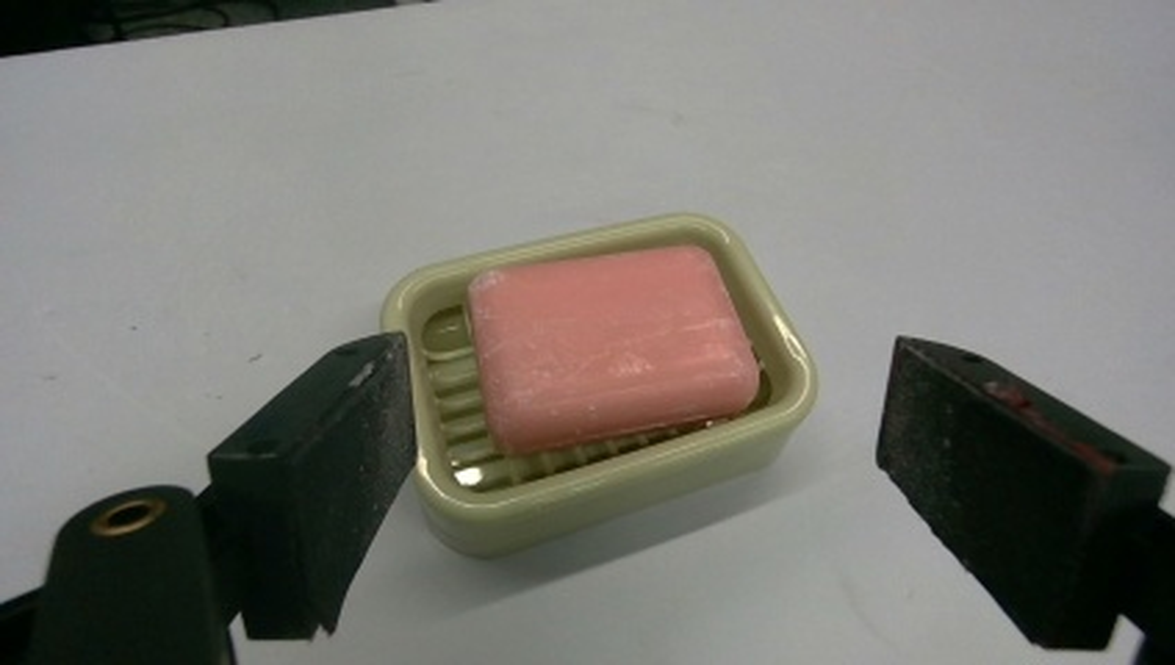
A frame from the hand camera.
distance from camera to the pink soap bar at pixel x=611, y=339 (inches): 6.5
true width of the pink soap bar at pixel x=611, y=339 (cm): 7.3
